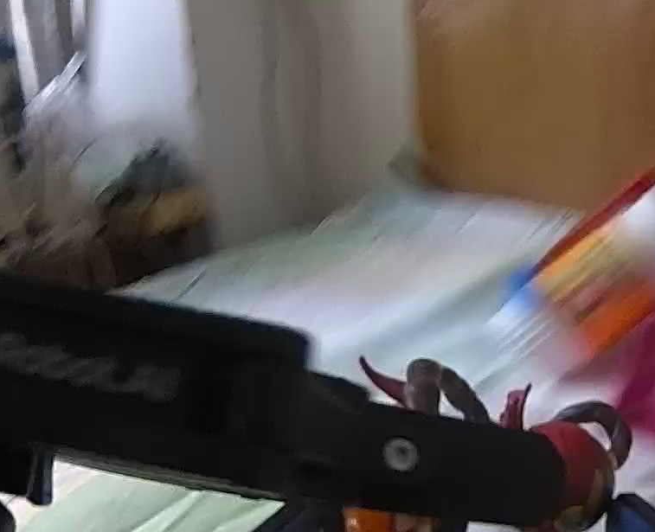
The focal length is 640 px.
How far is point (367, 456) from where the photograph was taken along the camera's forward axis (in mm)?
84

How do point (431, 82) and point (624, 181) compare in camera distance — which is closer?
point (624, 181)

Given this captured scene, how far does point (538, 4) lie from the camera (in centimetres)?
51.0

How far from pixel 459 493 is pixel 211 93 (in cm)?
74.9

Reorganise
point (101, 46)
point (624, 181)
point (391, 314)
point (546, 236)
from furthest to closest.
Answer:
point (101, 46) → point (624, 181) → point (546, 236) → point (391, 314)

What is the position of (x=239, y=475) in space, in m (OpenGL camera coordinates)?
(-0.012, -0.025, -0.076)

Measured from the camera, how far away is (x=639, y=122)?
0.470 metres

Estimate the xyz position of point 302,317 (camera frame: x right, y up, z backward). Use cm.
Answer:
(-1.4, -2.8, -35.8)

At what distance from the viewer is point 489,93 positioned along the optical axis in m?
0.582

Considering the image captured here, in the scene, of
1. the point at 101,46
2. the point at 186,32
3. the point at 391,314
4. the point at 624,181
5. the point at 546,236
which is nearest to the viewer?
the point at 391,314

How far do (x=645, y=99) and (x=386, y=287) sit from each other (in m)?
0.275

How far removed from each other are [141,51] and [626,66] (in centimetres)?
62.2

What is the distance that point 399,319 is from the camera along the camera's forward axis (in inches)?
13.06

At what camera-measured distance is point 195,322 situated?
7.8 cm

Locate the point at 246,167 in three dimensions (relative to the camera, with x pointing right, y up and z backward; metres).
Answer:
(-0.107, 0.127, -0.824)

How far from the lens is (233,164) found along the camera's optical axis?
2.668 feet

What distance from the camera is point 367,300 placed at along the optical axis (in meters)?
0.361

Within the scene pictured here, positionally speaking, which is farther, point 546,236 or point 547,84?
point 547,84

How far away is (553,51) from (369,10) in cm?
24.4

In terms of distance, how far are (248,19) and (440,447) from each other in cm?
78.2

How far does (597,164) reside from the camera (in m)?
0.516

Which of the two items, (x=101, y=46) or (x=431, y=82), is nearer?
(x=431, y=82)

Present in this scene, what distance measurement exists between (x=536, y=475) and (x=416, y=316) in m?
0.237
